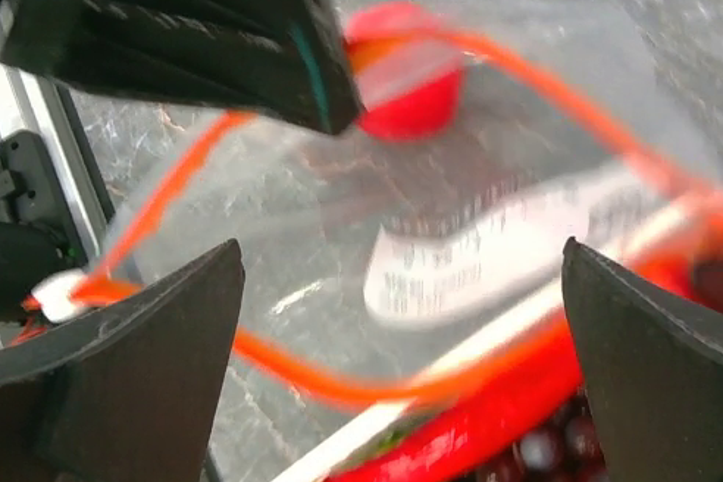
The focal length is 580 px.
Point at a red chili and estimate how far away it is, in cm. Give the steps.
Pixel: (472, 431)
Edges: (444, 412), (477, 465)
Size in the image = √((477 − 444)² + (465 − 412)²) = 62 px
True size ≈ 2.6 cm
Depth = focal length × true size / size in the image = 580 × 2.6 / 62 = 24.3 cm
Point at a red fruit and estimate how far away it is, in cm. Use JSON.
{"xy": [501, 475], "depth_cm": 26.0}
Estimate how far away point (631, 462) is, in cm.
10.4
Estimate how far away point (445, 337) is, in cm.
34.5
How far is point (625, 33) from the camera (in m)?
0.36
